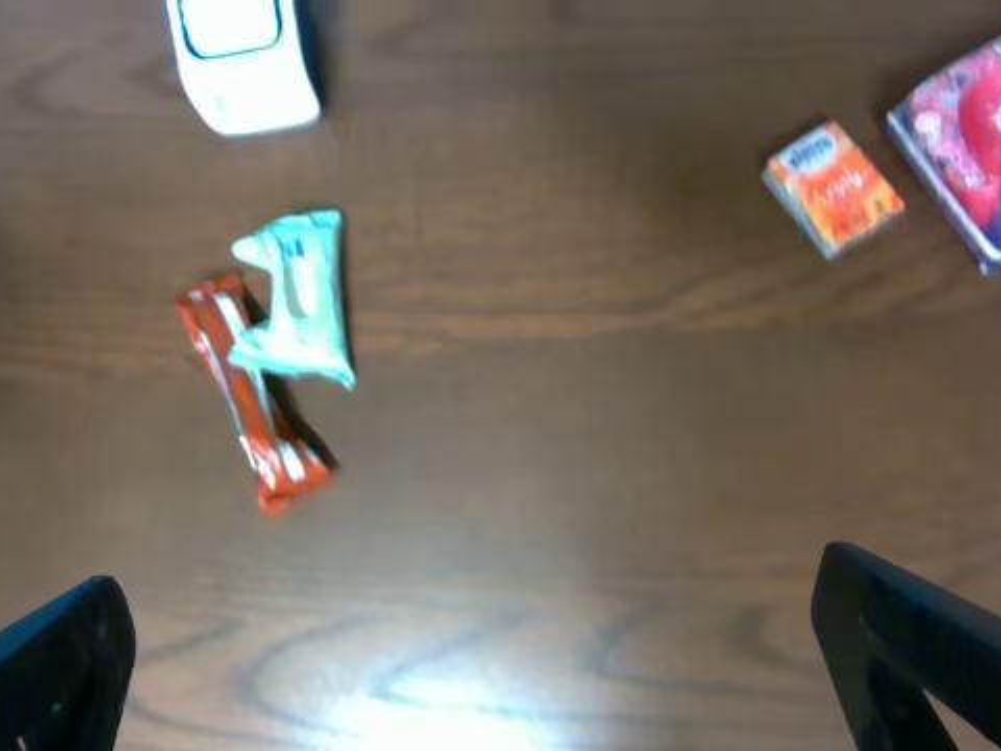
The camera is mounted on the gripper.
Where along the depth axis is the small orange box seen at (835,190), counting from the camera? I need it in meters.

Its depth is about 0.435 meters.

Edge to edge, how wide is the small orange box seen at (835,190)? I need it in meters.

Around 0.078 meters, I'd say.

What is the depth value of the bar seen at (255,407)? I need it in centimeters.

Roughly 45.2 centimeters from the viewpoint.

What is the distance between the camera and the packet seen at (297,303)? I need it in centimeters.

Somewhere near 45.7 centimeters.

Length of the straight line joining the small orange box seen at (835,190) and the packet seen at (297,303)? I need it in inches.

Approximately 14.2 inches.

